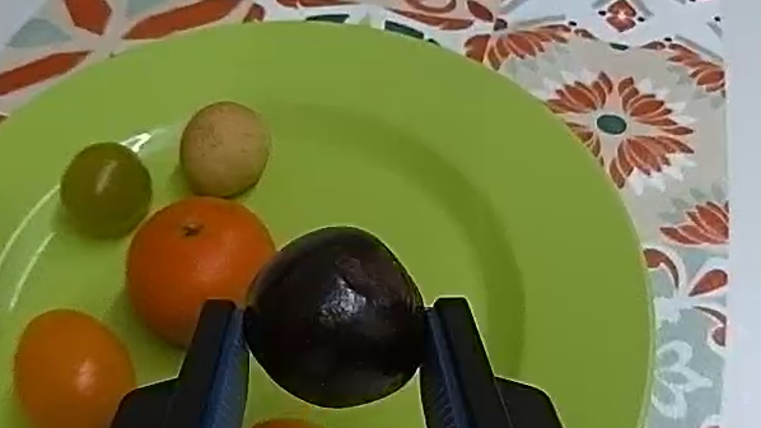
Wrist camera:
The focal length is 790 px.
(1) Before I pick it up, is the dark round fruit @ (336, 315) wider than 2 inches? Return a boolean.
Solution: false
(2) Say the depth of the green grape @ (106, 189). In inches, please. A rough figure will do.
Solution: roughly 9 inches
(3) Ranking the tan fruit @ (224, 148) and the dark round fruit @ (336, 315) by distance from the camera, which comes out farther?
Solution: the tan fruit
